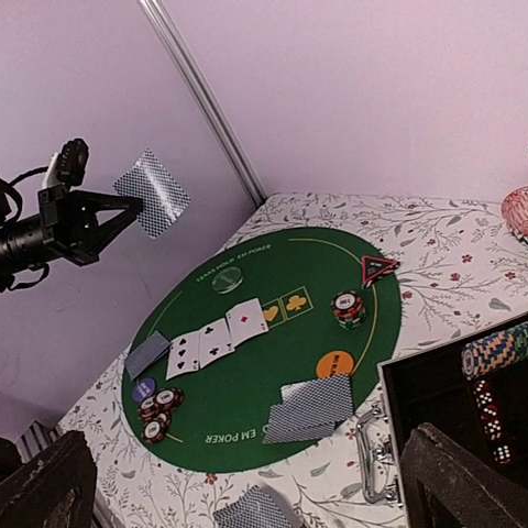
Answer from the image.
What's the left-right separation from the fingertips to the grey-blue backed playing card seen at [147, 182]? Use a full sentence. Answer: The arm's lateral step to align the jaws with the grey-blue backed playing card seen at [147, 182] is 0.105 m to the left.
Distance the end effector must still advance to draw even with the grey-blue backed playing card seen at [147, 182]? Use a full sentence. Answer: In the gripper's forward direction, the gap from the tips to the grey-blue backed playing card seen at [147, 182] measures 0.335 m.
